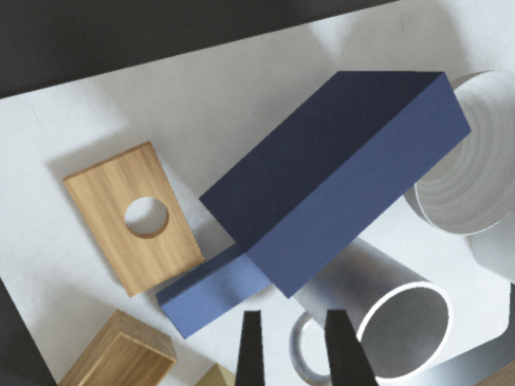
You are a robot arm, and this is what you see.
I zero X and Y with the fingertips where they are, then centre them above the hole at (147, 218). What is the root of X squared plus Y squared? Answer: about 32 millimeters
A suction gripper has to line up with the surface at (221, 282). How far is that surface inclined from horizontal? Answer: about 0°
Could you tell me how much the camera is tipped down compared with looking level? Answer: about 64°
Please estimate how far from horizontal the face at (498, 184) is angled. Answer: about 66°
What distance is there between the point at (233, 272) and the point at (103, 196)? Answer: about 104 millimeters
